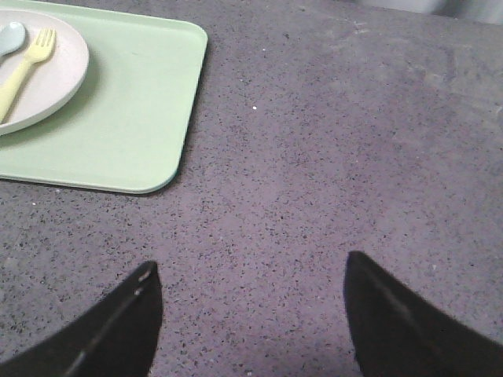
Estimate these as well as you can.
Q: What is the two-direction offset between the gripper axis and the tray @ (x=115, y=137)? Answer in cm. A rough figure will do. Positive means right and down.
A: (-14, 3)
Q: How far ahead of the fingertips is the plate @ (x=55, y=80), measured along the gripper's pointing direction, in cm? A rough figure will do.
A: 34
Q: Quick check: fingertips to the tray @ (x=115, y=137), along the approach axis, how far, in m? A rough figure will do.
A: 0.28
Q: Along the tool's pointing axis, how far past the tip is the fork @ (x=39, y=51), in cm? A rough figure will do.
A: 37
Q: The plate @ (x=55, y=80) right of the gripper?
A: No
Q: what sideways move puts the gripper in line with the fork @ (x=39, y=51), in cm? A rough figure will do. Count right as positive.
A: -25
